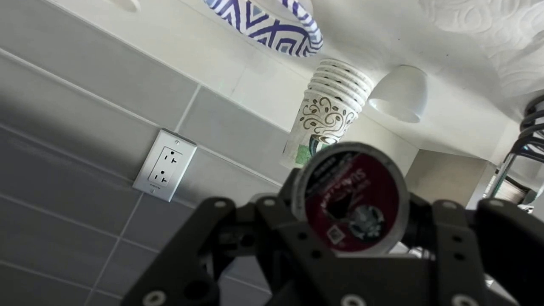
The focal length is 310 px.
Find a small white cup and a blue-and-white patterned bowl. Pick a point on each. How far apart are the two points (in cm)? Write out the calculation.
Small white cup: at (402, 91), depth ≈ 33.5 cm
Blue-and-white patterned bowl: at (276, 32), depth ≈ 38.0 cm
Offset in the image plane ≈ 15.8 cm
Depth offset = 38.0 − 33.5 = 4.5 cm
Distance = √(offset in the image plane² + depth offset²) = √(15.8² + 4.5²) = 16.4 cm
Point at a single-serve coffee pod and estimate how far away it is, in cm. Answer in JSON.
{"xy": [353, 199], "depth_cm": 14.3}
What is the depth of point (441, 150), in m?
0.623
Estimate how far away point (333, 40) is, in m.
0.379
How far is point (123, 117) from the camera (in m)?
0.529
